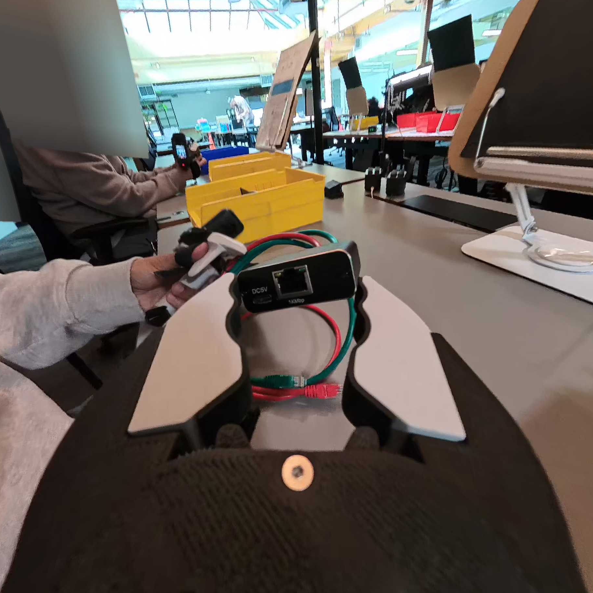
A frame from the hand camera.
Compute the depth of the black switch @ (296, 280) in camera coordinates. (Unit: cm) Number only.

11.4

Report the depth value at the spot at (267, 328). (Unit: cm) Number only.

33.9

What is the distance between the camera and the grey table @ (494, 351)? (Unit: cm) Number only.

26.8

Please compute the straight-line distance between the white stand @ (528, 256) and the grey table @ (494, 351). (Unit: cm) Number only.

23.0

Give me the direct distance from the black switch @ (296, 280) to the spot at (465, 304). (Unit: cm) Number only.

30.3

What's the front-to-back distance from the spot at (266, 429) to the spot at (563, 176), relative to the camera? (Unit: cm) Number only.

4.1

